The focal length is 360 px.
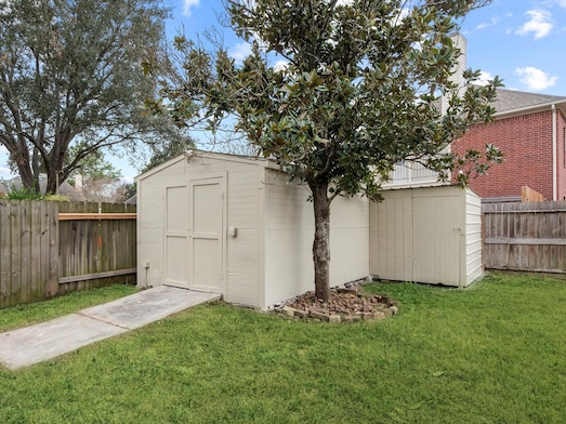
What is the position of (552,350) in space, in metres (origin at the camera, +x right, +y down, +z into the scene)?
(2.61, 1.35, 3.47)

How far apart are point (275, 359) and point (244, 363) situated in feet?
0.96

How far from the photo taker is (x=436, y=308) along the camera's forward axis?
5.05m

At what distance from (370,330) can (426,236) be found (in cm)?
335

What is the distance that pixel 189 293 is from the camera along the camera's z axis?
553cm

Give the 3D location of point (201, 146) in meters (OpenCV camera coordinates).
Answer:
(-1.28, -1.03, 5.75)

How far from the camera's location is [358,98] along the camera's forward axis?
13.9ft

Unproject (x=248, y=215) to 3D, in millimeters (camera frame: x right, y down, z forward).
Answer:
(-483, 55, 5074)

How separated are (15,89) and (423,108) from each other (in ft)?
41.4

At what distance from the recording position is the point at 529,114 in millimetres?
11280

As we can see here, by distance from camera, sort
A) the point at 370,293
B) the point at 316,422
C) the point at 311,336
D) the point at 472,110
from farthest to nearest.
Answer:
the point at 370,293, the point at 472,110, the point at 311,336, the point at 316,422

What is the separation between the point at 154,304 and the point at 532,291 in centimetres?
613

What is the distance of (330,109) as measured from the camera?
407 centimetres

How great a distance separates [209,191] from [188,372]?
2.99 meters

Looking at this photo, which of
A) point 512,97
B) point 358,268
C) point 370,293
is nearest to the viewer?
point 370,293

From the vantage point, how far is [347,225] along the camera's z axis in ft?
22.8

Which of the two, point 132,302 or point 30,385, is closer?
point 30,385

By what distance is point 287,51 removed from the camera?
16.7 ft

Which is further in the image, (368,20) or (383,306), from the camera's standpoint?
(383,306)

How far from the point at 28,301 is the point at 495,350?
625 centimetres

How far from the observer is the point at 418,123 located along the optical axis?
4569 mm

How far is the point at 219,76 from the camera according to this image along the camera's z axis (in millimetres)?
4569

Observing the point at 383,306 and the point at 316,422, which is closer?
the point at 316,422
